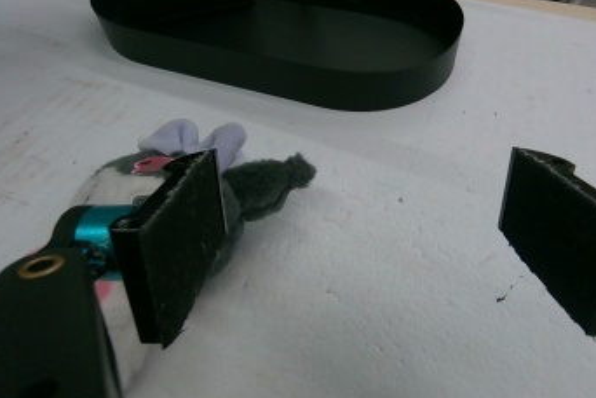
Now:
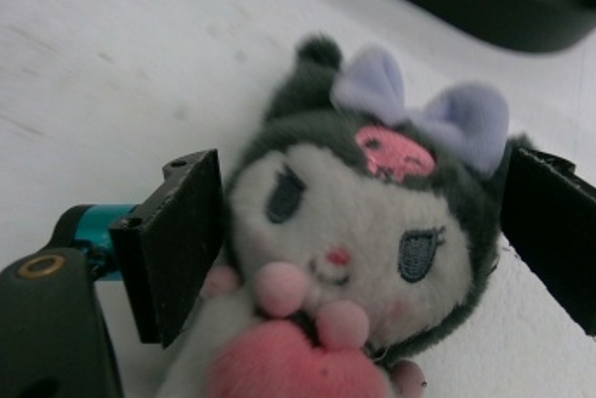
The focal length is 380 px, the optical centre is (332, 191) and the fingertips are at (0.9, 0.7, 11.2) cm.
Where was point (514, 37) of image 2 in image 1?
[366, 102]
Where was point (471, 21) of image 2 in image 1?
[323, 98]
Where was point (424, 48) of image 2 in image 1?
[285, 121]
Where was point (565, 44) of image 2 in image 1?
[416, 98]
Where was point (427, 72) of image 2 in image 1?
[285, 136]
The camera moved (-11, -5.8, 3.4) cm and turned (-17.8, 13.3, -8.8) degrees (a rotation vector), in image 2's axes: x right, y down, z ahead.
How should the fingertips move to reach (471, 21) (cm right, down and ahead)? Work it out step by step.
Match in image 1: (323, 98)
Lens distortion: small
Corrected for the turn = (323, 98) rotated by (17.8, -13.3, 8.8) degrees = (252, -56)
Parallax in x = 252 − 471 = -219 px
Pixels from centre = 252 − 332 = -80 px
Depth = (focal length × move right − pixels from centre × move ahead) ÷ parallax = (380 × (-11) − (-80) × 3.4) ÷ (-219) = (-4180 − (-272)) ÷ (-219) = -3908 ÷ (-219) = 17.8 cm
Right of the camera = (x − centre x) × depth ÷ focal length = (471 − 332) × 17.8 ÷ 380 = 6.5 cm
Down from the camera = (y − centre y) × depth ÷ focal length = (21 − 191) × 17.8 ÷ 380 = -8.0 cm
Offset = (right, down, depth) − fingertips = (6.5, -8.0, 17.8) − (0.9, 0.7, 11.2) = (5.6, -8.7, 6.6) cm
Would the fingertips close on that exact spot? no
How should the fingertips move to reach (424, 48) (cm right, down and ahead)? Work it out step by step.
Match in image 1: (285, 121)
Lens distortion: small
Corrected for the turn = (285, 121) rotated by (17.8, -13.3, 8.8) degrees = (203, -37)
Parallax in x = 203 − 424 = -221 px
Pixels from centre = 203 − 332 = -129 px
Depth = (focal length × move right − pixels from centre × move ahead) ÷ parallax = (380 × (-11) − (-129) × 3.4) ÷ (-221) = (-4180 − (-438.6)) ÷ (-221) = -3741.4 ÷ (-221) = 16.9 cm
Right of the camera = (x − centre x) × depth ÷ focal length = (424 − 332) × 16.9 ÷ 380 = 4.1 cm
Down from the camera = (y − centre y) × depth ÷ focal length = (48 − 191) × 16.9 ÷ 380 = -6.4 cm
Offset = (right, down, depth) − fingertips = (4.1, -6.4, 16.9) − (0.9, 0.7, 11.2) = (3.2, -7.1, 5.7) cm
Would the fingertips close on that exact spot? no
